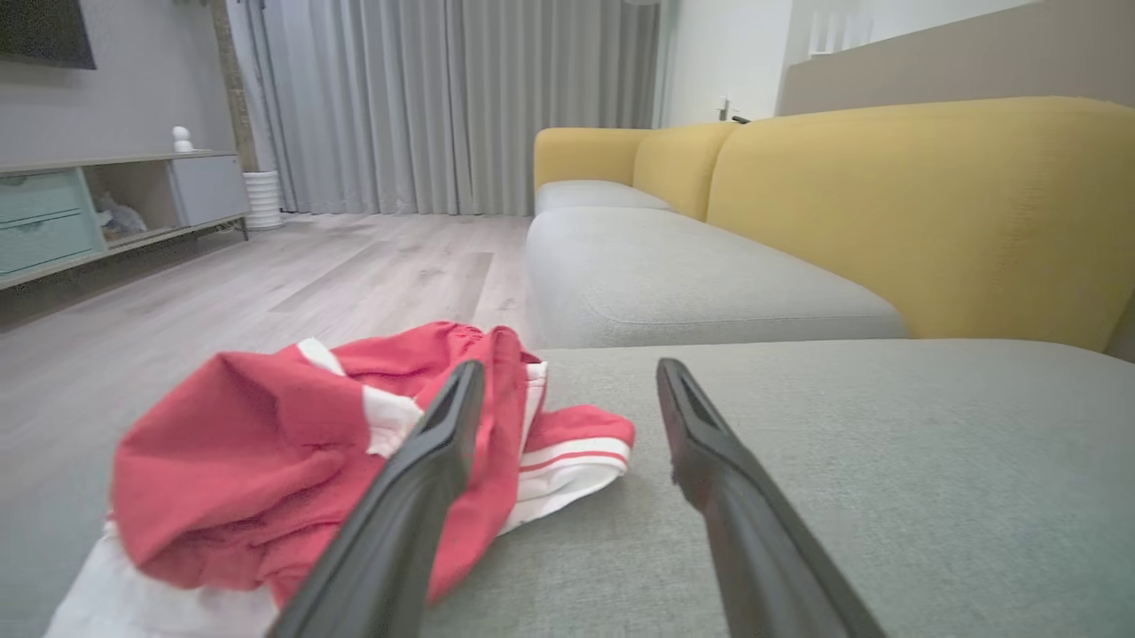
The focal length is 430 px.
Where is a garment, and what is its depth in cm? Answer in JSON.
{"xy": [250, 459], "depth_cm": 16.7}
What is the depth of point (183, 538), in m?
0.144
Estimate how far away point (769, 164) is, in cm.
121.9
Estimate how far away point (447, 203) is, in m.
3.521
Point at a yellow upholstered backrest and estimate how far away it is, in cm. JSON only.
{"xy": [955, 202], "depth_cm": 67.1}
